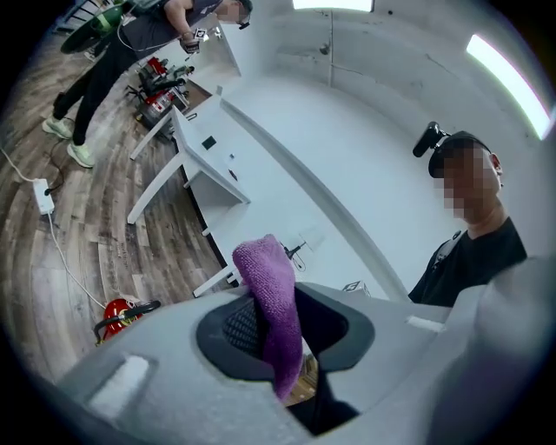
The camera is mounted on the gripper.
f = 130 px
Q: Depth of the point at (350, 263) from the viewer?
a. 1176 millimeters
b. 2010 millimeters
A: a
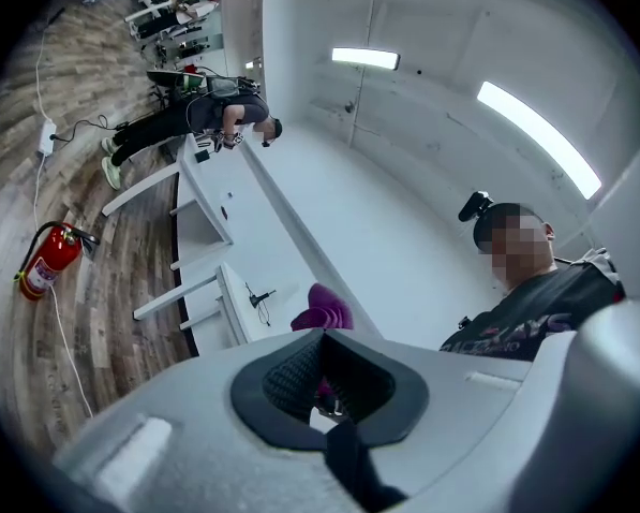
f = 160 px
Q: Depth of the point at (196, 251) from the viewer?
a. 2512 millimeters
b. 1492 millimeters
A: b
